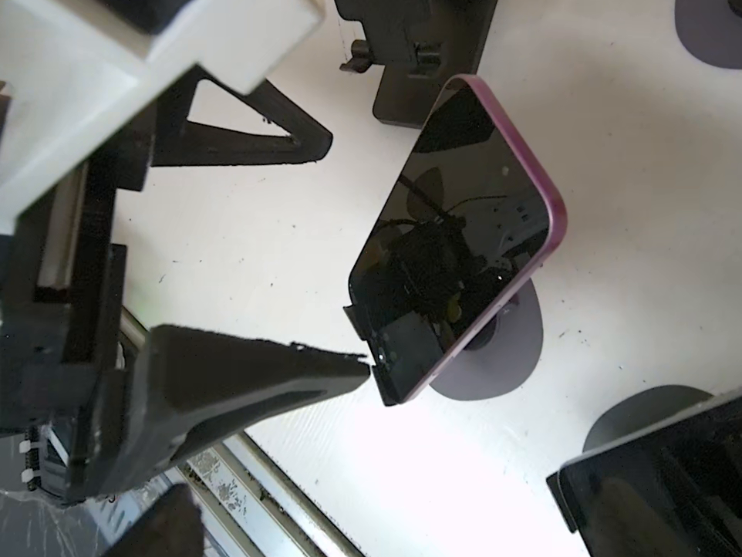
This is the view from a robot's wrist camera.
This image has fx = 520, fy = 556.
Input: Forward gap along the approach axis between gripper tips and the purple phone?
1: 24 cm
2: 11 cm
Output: 2
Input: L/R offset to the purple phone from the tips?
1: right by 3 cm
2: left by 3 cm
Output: 1
